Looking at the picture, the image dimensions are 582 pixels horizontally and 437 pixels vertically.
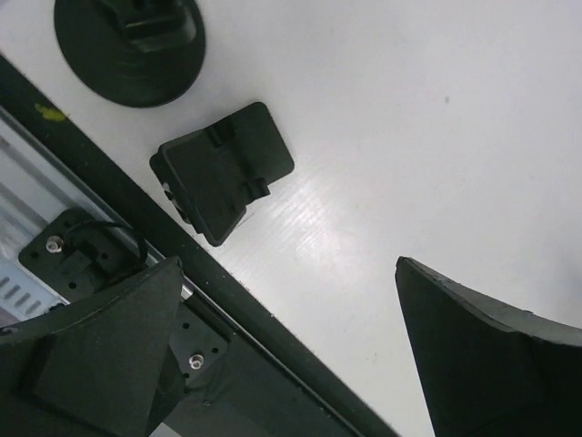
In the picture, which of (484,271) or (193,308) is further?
(484,271)

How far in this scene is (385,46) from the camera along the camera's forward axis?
32.2 centimetres

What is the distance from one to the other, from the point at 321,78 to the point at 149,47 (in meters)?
0.209

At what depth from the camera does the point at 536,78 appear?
1.154 feet

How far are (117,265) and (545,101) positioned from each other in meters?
0.448

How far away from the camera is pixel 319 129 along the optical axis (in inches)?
13.05

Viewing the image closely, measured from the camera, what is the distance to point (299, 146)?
33.2 cm

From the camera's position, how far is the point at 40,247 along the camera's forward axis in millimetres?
309

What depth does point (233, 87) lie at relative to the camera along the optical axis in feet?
1.021

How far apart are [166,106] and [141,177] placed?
67 mm

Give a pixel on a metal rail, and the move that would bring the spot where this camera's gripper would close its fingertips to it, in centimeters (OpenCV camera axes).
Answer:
[55,209], offset (-20.8, -3.0, 16.2)

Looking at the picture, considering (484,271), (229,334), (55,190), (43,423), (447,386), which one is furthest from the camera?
(484,271)

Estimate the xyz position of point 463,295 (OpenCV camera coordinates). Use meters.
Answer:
(0.048, 0.020, 0.099)

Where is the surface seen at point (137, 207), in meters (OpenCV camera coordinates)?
(-0.143, -0.016, 0.327)

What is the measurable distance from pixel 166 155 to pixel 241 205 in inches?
3.02

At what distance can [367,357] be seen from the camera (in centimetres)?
40.0

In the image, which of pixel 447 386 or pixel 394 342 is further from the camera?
pixel 394 342

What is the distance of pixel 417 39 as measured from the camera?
1.066 ft
